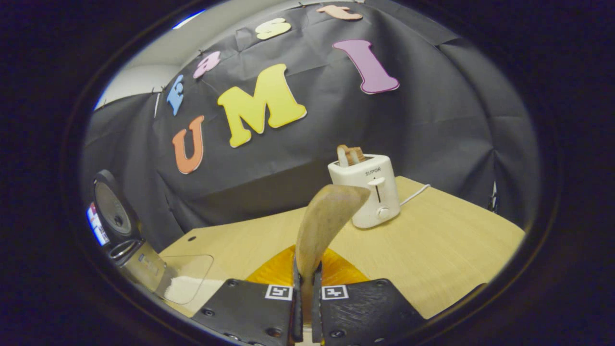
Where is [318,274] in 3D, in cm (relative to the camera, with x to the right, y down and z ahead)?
(0.9, 6.7, 9.2)

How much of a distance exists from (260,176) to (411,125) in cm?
63.8

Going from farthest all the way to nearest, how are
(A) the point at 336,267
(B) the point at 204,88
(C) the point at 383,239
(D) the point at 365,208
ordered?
(B) the point at 204,88, (D) the point at 365,208, (C) the point at 383,239, (A) the point at 336,267

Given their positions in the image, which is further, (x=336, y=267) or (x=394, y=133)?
(x=394, y=133)

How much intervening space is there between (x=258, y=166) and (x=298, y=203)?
0.793 feet

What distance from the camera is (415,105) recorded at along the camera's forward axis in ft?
1.31

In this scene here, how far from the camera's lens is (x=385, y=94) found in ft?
1.37

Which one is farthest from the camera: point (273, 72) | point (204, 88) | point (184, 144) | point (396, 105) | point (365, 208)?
point (184, 144)

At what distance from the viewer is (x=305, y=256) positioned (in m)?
0.09

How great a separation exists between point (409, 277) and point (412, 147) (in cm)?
50.9

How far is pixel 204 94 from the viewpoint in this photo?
0.59 metres

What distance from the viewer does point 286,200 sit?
66.2 centimetres

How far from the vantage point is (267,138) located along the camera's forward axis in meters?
0.58

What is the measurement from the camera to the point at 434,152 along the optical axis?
44.4cm

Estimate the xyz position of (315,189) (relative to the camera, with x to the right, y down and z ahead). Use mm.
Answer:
(39, 8, 618)

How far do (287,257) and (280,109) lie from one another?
0.58 m

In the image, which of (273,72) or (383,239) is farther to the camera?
(273,72)

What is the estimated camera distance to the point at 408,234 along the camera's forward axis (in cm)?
26.5

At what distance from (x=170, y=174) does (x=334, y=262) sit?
46.54 inches

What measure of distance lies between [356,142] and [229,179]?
57.3cm

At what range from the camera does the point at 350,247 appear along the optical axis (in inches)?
11.92

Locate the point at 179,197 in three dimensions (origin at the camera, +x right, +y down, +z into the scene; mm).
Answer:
(-866, 79, 824)
